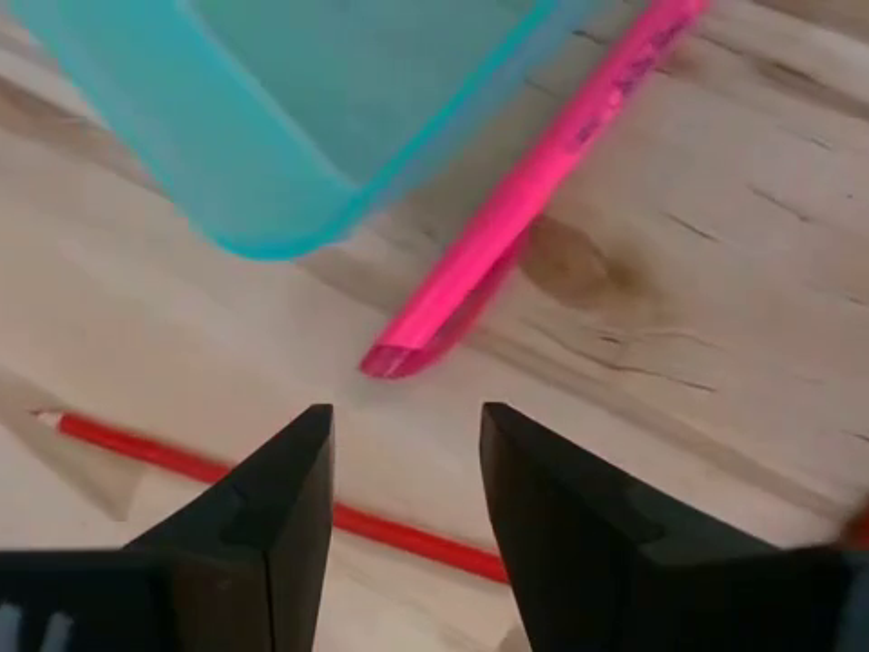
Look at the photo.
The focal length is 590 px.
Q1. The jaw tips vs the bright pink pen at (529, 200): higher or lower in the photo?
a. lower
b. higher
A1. a

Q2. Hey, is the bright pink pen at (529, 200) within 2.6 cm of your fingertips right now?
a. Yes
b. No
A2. b

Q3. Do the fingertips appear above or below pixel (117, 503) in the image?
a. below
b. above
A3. b

